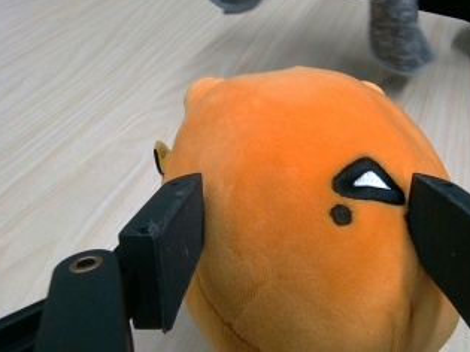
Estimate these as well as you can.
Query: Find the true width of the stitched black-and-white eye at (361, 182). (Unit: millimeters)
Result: 11 mm
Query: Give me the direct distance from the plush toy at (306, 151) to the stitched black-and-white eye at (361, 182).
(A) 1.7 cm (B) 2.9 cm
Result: (A) 1.7 cm
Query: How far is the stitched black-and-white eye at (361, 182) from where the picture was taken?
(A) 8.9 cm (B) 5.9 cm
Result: (A) 8.9 cm
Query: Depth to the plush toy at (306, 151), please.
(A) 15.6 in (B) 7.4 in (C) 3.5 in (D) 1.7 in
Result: (C) 3.5 in
